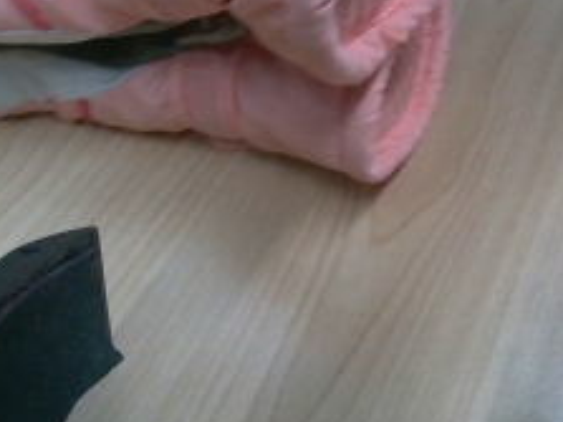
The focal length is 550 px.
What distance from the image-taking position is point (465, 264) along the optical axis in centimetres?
13.9

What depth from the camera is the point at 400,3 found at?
5.30 inches

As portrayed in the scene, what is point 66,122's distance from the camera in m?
0.20

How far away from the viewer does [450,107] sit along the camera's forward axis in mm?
178

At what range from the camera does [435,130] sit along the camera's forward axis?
0.564 ft

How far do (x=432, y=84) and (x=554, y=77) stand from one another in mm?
50

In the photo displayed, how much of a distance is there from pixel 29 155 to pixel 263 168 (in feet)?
0.27

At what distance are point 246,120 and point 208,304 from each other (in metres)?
0.05

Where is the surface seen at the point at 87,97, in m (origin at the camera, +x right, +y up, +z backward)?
(-0.062, 0.037, -0.183)

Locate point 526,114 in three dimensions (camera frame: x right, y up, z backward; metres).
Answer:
(0.078, 0.031, -0.171)

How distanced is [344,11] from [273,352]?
8.1cm

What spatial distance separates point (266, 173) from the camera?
0.17 metres

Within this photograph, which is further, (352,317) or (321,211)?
(321,211)

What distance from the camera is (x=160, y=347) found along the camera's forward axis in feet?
0.45

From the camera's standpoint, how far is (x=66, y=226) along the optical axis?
0.17 meters

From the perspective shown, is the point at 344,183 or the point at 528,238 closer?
the point at 528,238

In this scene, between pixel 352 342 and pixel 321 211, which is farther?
pixel 321 211

